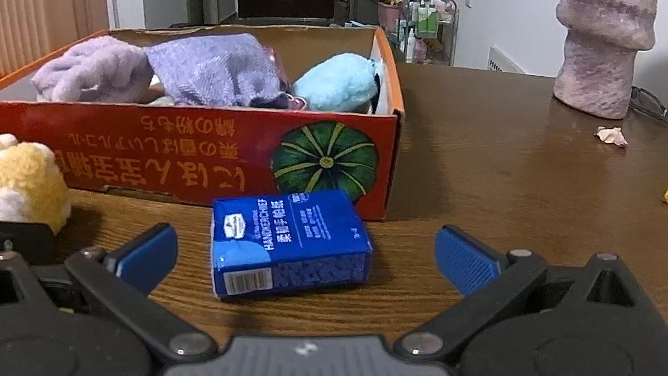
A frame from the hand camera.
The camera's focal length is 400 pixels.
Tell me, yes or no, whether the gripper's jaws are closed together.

No

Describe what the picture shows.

An open gripper with blue pads faces a blue handkerchief tissue pack on a brown wooden table, with a red box of soft, fuzzy items behind it.

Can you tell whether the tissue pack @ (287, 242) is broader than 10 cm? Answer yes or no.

no

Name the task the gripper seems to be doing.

Picking up the blue tissue pack

